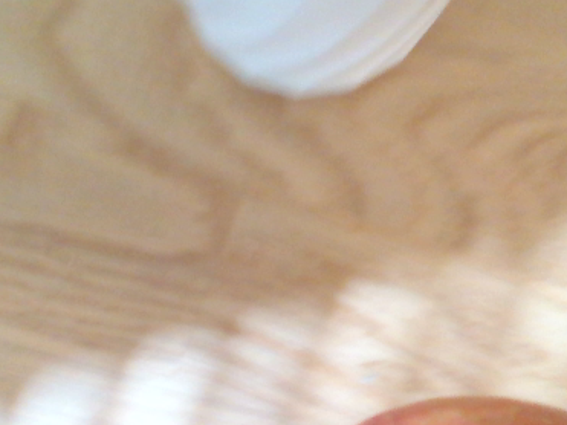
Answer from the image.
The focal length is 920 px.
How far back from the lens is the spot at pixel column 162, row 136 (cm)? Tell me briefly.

About 15.1 centimeters.

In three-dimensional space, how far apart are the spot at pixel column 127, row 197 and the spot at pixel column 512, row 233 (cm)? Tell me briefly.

6.4 centimeters

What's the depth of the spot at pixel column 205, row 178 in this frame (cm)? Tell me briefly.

Maybe 15.1 centimeters.

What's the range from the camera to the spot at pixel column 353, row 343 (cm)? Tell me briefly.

Maybe 15.3 centimeters.

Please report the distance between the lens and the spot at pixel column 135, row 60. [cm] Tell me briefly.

About 15.1 centimeters.

